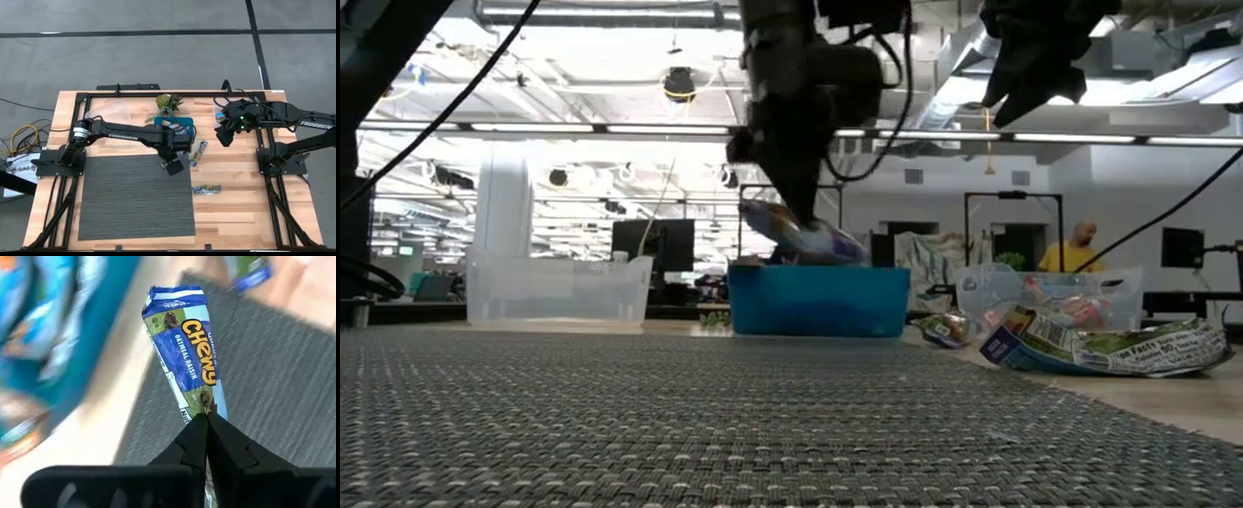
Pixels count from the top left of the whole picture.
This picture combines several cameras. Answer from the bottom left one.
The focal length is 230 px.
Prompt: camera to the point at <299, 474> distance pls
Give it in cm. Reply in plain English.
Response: The z-distance from the camera to the point at <299, 474> is 3 cm.

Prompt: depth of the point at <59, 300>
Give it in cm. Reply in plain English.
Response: The distance from the camera to the point at <59, 300> is 17 cm.

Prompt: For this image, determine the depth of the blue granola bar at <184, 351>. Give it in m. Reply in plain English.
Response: The blue granola bar at <184, 351> lies at roughly 0.11 m from the camera.

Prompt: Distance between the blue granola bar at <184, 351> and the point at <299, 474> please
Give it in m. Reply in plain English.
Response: The distance separating the blue granola bar at <184, 351> and the point at <299, 474> is roughly 0.08 m.

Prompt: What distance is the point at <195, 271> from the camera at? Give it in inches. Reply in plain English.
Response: The camera is separated from the point at <195, 271> by 7 in.

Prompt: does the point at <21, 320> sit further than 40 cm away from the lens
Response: no

